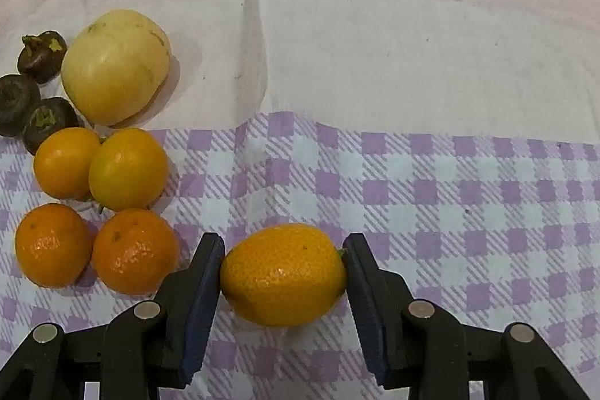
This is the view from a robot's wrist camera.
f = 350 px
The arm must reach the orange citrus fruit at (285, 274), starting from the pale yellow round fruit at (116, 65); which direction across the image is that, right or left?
Right
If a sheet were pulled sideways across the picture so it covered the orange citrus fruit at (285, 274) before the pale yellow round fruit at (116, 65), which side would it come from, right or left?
Right
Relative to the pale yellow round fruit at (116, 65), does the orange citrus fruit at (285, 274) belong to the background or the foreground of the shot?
The foreground
